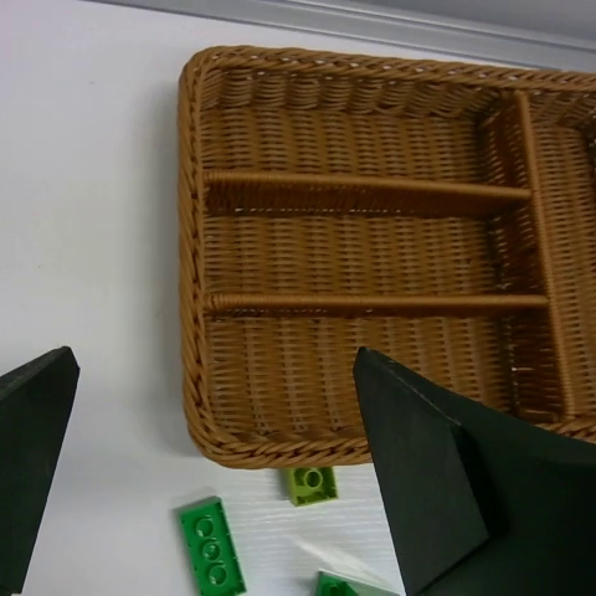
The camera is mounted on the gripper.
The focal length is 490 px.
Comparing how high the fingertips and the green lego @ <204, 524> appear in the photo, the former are higher.
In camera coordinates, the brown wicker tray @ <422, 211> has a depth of 39 cm.
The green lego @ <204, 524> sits 23 cm from the gripper's fingertips.
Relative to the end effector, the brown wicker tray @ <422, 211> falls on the right.
